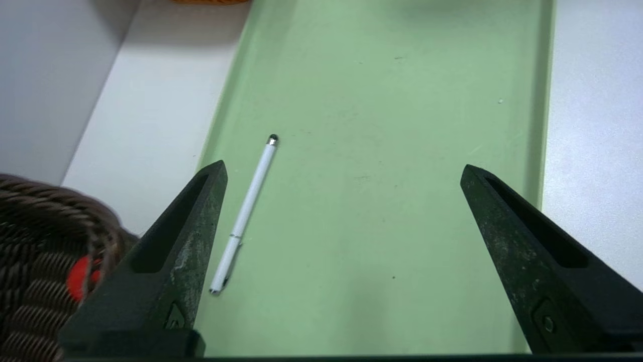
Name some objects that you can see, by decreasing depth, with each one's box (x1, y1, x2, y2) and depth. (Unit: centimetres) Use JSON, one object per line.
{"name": "brown wicker basket", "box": [0, 174, 136, 362], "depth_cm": 29.7}
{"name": "green tray", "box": [196, 0, 554, 356], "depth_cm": 24.6}

